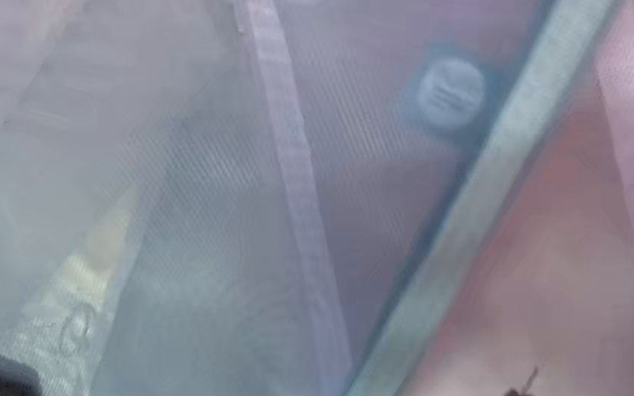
What's the camera depth reading for the spot at [577, 347], in millimetres?
134 millimeters.
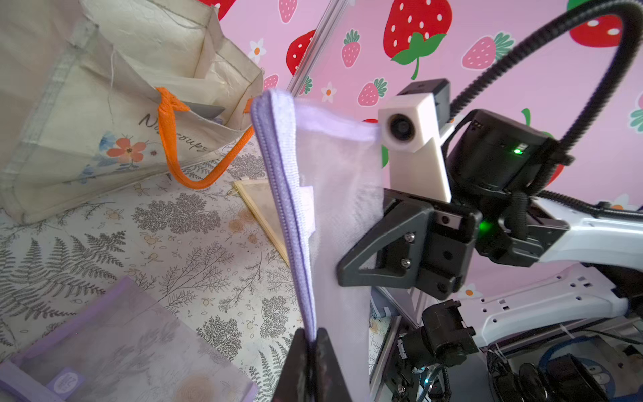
What's the camera depth reading for the spot at [230, 314], in millimetres?
334 millimeters.
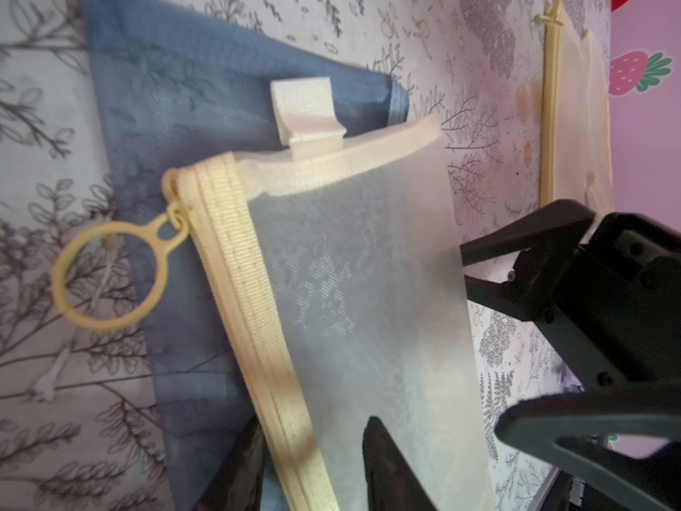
What's the camera depth reading for the spot at [262, 189], in millimetres?
86 millimeters.
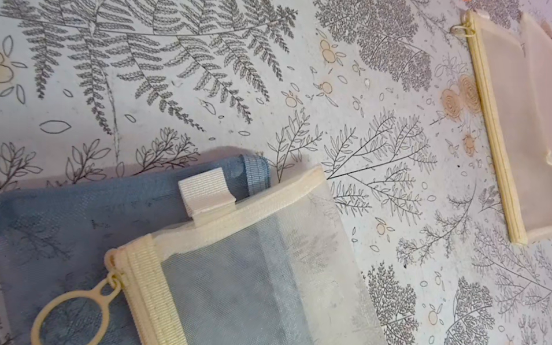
What's the camera depth reading for the spot at [22, 132], in millimetres?
174 millimeters.
